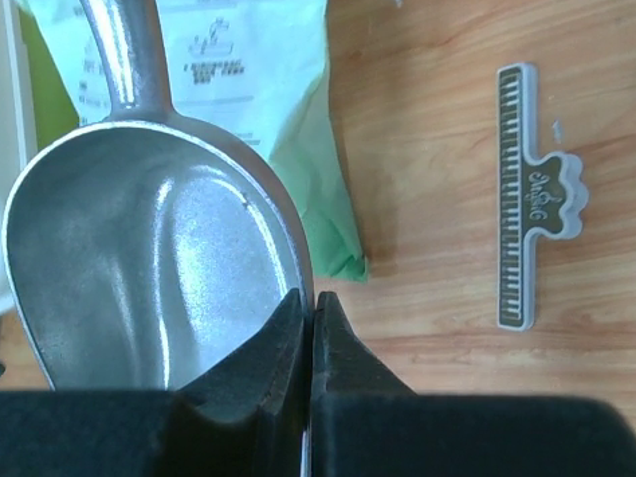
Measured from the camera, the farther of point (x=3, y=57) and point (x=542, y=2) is point (x=3, y=57).
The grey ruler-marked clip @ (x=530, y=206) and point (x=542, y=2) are 11.5 centimeters apart.
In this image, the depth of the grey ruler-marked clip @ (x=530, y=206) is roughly 28.0 centimeters.
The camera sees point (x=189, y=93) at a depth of 29.8 centimeters.
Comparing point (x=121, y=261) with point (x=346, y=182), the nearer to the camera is point (x=121, y=261).
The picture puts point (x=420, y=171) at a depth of 33.0 centimeters.
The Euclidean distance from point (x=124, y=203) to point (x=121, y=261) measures 1.8 centimeters.
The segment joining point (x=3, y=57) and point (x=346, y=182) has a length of 32.2 centimeters.
